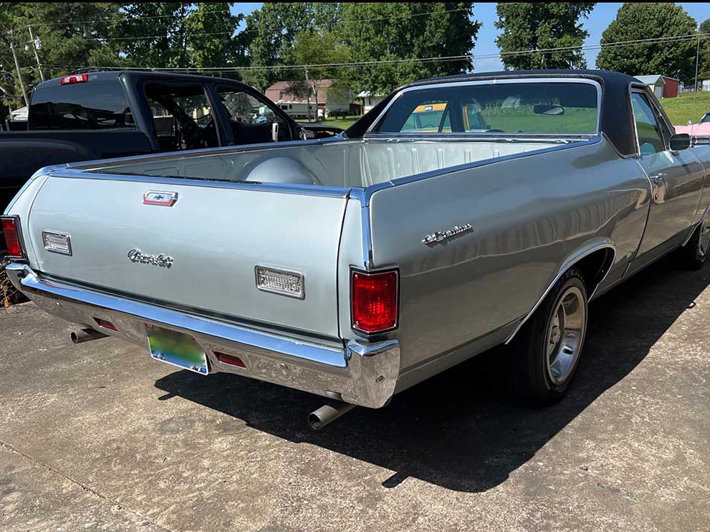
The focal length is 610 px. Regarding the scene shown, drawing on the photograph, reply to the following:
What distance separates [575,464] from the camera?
2.80 m

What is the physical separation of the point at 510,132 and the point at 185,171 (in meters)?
2.27

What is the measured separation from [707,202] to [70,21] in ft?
184

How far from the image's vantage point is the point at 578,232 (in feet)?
10.1

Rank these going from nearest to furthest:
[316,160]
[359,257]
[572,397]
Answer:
[359,257] < [572,397] < [316,160]

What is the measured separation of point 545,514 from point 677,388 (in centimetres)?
155

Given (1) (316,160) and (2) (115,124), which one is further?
(2) (115,124)

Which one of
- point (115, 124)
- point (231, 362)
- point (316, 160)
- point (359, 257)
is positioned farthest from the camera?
point (115, 124)

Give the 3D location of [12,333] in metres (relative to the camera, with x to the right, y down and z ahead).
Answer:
(-2.55, 0.51, 4.63)

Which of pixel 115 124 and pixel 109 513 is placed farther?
pixel 115 124

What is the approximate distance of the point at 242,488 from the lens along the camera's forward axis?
270 centimetres

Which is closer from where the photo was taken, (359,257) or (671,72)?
(359,257)

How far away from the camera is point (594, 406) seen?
3346 millimetres

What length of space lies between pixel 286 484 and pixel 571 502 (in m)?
1.22

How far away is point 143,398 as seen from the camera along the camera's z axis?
3578mm

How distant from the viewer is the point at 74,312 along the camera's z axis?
306 centimetres

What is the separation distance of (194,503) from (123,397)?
121 cm

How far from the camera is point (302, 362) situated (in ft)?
7.38

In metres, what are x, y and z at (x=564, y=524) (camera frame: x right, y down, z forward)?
(0.82, 1.02, 2.39)

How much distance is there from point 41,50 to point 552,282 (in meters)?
57.0

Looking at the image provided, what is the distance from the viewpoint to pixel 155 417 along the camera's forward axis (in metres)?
3.34

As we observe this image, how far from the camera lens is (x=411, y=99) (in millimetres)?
5012

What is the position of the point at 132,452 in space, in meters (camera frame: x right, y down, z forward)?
(-1.08, 0.91, 3.00)
